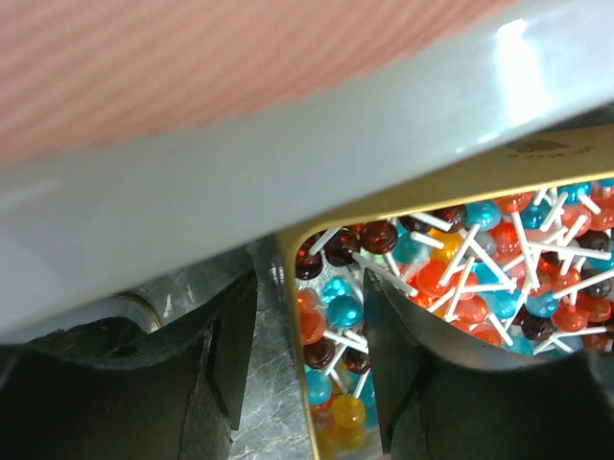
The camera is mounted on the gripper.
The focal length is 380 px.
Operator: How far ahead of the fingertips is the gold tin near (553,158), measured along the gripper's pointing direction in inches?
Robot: approx. 0.5 inches
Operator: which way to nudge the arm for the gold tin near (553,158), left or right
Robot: right
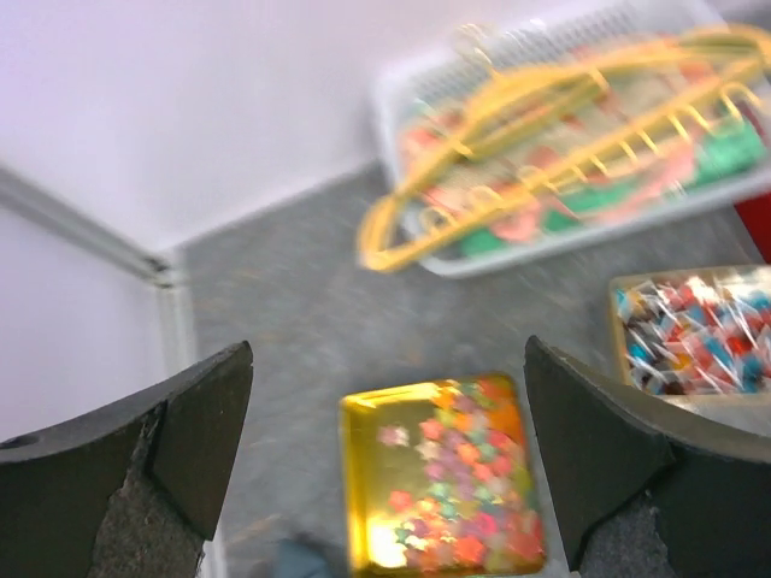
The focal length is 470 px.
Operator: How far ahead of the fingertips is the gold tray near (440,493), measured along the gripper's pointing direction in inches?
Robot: approx. 2.5 inches
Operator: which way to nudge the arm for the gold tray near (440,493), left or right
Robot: right
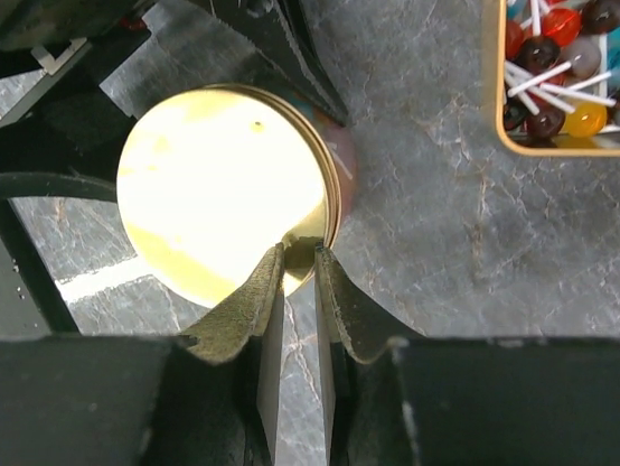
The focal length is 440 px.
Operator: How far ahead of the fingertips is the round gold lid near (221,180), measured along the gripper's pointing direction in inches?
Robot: approx. 0.8 inches
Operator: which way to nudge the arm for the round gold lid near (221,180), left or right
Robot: left
